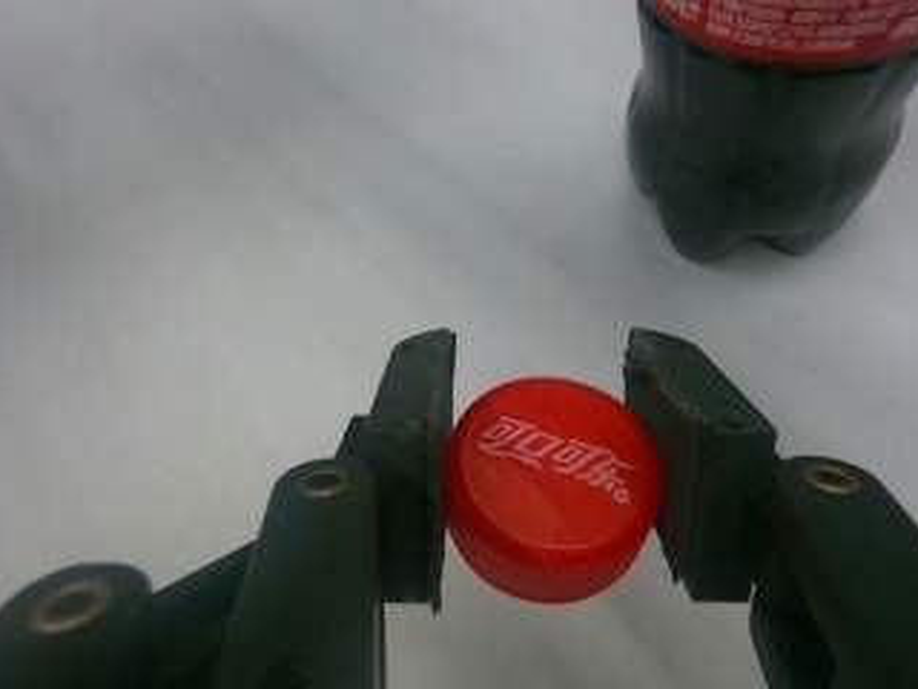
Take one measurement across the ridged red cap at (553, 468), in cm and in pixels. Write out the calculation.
Real size ≈ 3.0 cm
Edges: (553, 377), (553, 604)
Size in the image = 604 − 377 = 227 px
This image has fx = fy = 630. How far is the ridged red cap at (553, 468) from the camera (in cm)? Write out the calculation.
Depth = focal length × real size / size in the image = 630 × 3.0 / 227 = 8.3 cm
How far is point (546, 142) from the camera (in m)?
0.197
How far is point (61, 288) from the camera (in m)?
0.197
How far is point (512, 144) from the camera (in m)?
0.198
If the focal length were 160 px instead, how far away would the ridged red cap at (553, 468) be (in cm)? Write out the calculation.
Depth = focal length × real size / size in the image = 160 × 3.0 / 227 = 2.1 cm
